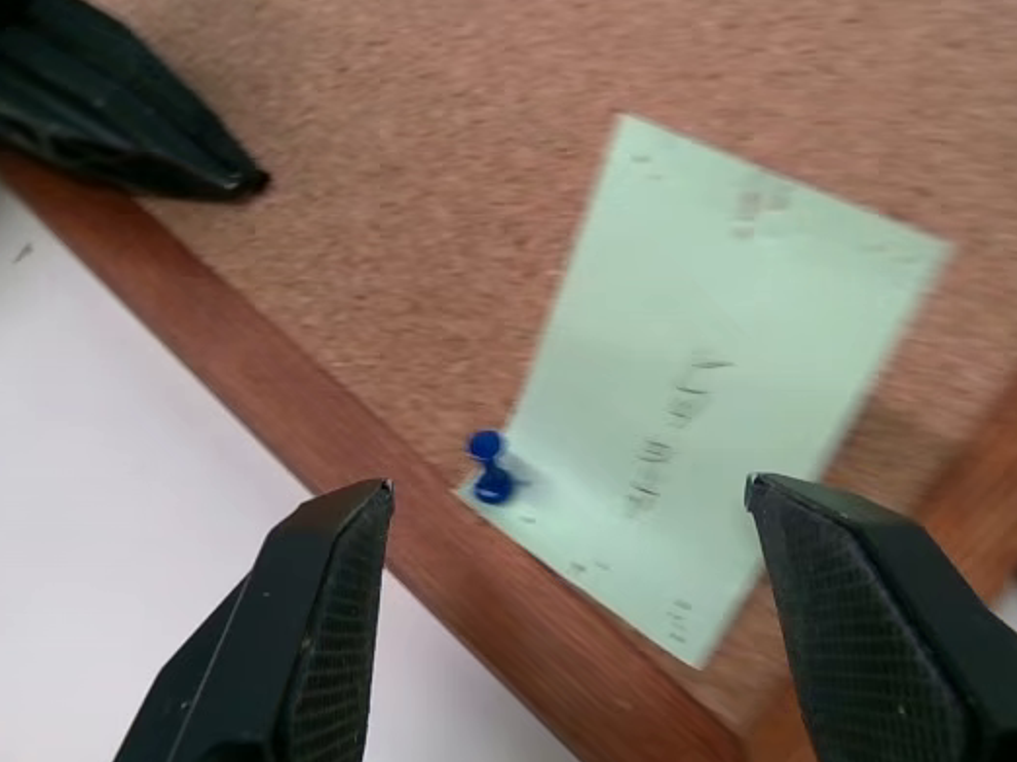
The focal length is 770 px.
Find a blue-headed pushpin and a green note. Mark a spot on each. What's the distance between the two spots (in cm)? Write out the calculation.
Blue-headed pushpin: pixel (493, 486), depth ~ 13.7 cm
Green note: pixel (735, 304), depth ~ 12.8 cm
Difference in the image plane ~ 5.1 cm
Depth difference = 13.7 - 12.8 = 0.9 cm
Total distance = sqrt(difference in the image plane**2 + depth difference**2) = sqrt(5.1**2 + 0.9**2) = 5.2 cm
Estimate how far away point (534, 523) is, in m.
0.14
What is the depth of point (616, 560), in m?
0.13
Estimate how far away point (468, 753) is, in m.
0.13
